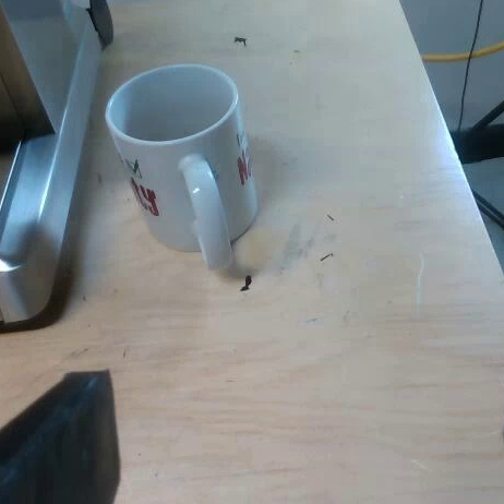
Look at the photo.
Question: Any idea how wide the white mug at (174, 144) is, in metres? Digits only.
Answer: 0.078

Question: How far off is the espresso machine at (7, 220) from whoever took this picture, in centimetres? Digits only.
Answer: 40.4

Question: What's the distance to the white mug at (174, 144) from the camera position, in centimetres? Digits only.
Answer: 38.3

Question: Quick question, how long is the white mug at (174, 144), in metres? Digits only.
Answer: 0.122

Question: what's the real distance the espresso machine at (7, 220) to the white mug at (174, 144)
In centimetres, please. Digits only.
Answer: 11.4

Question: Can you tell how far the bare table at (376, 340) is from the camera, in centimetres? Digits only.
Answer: 39.3

